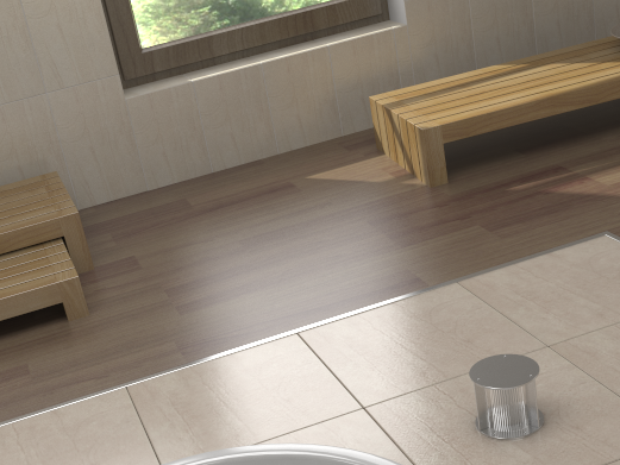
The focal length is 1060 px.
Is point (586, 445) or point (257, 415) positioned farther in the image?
point (257, 415)

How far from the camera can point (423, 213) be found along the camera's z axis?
365cm

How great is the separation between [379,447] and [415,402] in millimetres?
198

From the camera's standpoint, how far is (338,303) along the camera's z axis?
10.1 ft

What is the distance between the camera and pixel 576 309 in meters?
2.80

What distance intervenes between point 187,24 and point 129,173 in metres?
0.68

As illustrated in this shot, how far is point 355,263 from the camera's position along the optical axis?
335cm

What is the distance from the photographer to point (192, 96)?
442 centimetres

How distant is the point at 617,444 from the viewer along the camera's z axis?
2.21 m

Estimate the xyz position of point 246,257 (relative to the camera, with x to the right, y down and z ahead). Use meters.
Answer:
(-0.21, 0.08, 3.56)

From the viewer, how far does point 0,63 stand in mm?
4120

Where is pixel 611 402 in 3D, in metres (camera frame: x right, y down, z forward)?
(0.67, 0.38, 2.36)

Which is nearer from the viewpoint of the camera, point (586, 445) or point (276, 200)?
point (586, 445)

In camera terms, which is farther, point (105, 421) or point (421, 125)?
point (421, 125)

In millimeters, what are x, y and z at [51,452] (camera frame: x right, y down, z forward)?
(-642, 547, 2564)

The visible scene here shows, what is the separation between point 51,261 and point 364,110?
178 cm

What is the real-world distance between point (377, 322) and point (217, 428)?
61 cm

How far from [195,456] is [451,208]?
157 cm

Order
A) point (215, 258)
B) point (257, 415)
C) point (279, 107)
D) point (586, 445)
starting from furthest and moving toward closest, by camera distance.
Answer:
point (279, 107)
point (215, 258)
point (257, 415)
point (586, 445)

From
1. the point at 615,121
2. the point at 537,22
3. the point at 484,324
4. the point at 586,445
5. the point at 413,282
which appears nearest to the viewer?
the point at 586,445

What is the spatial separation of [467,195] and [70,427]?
170cm

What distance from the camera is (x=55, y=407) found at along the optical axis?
278cm

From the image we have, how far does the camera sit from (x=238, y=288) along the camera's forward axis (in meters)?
3.32
